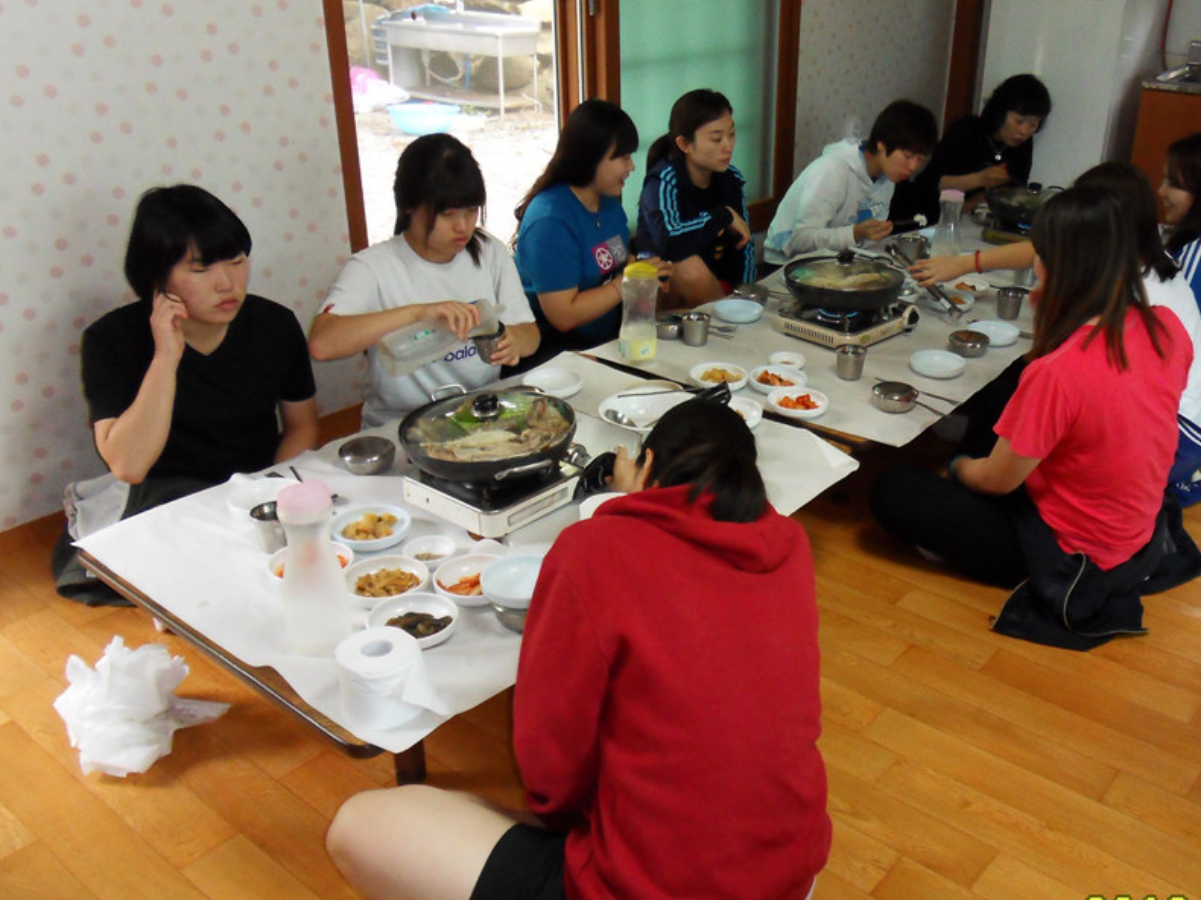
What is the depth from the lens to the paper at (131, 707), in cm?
178.0
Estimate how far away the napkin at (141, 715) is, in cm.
178.0
